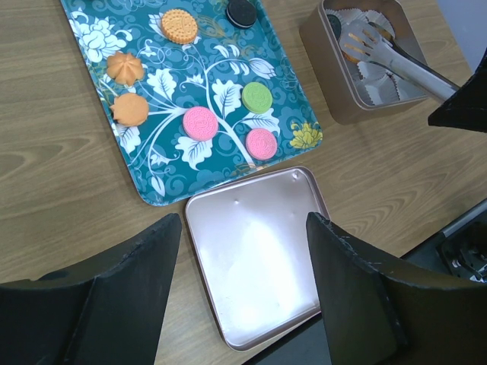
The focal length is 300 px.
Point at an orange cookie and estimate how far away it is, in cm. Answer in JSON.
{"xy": [179, 26], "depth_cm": 38.5}
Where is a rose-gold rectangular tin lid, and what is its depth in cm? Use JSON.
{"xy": [247, 223], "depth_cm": 37.2}
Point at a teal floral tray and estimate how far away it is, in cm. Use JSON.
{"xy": [205, 72], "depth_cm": 39.5}
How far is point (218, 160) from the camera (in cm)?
37.3
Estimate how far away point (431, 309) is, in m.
0.05
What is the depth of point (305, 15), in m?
0.50
